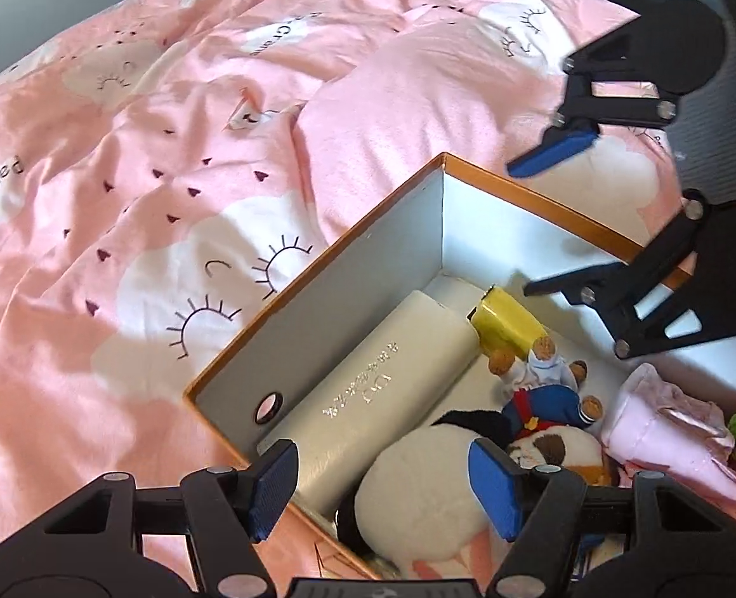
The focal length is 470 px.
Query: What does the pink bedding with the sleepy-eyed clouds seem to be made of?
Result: Soft woven fabric
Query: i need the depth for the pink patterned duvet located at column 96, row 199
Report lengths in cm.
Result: Depth: 43.7 centimeters.
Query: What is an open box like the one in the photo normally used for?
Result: It is normally used for storing and carrying things.
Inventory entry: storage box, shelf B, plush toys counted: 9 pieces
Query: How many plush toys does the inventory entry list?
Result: The inventory entry lists 9 pieces.
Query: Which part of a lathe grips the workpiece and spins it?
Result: The chuck
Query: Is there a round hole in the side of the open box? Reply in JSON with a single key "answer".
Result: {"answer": "yes"}
